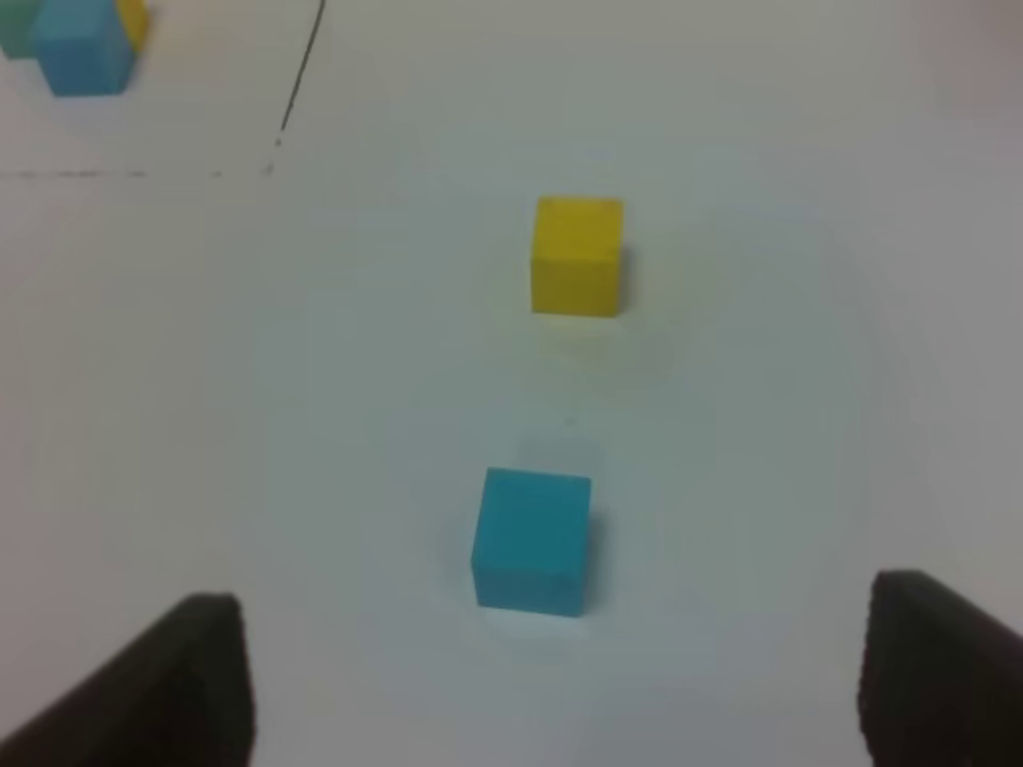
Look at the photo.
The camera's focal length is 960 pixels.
* **the sky-blue cube @ (531, 539) est. width:** 40 millimetres
* **point-to-point distance the sky-blue cube @ (531, 539)–the yellow cube @ (576, 254):** 145 millimetres
* **the sky-blue cube @ (531, 539) vs the yellow cube @ (576, 254) nearer:** The sky-blue cube
* **object width the yellow cube @ (576, 254):** 40 millimetres
